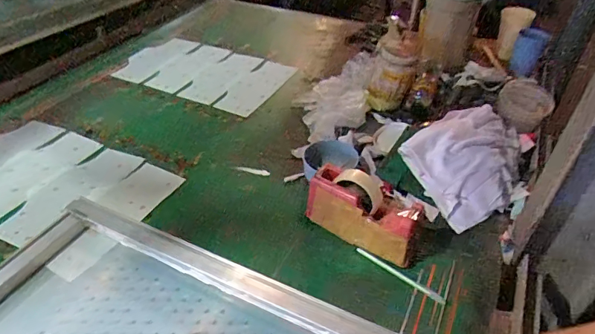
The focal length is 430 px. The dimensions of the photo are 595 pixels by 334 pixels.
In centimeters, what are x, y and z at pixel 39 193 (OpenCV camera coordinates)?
(-50.0, 5.1, 83.3)

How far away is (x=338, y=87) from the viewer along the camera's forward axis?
39.86 inches

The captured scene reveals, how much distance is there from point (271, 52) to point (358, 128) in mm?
592

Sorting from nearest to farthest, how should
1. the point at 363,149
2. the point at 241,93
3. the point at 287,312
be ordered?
1. the point at 287,312
2. the point at 363,149
3. the point at 241,93

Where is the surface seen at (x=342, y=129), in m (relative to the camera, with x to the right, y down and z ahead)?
(0.102, -0.085, 0.978)

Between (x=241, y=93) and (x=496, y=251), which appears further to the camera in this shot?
(x=241, y=93)

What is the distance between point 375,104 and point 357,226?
16.36 inches

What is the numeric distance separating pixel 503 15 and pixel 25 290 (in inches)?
48.20

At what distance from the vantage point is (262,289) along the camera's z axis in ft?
2.14

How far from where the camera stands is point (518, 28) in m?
1.22

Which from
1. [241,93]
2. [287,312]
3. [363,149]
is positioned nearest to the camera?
[287,312]

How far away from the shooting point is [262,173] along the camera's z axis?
2.940ft

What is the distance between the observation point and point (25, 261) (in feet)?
2.28

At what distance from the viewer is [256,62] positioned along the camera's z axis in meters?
1.21

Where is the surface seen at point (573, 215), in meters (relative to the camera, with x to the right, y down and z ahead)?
(0.460, 0.081, 0.719)

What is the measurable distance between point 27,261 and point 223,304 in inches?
12.96

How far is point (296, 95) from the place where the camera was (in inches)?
42.90

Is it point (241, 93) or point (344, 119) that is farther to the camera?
point (241, 93)

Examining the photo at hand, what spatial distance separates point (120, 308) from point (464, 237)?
0.59 m

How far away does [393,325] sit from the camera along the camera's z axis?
696 mm

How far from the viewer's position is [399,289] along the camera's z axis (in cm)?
69.3

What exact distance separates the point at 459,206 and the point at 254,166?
0.41 meters
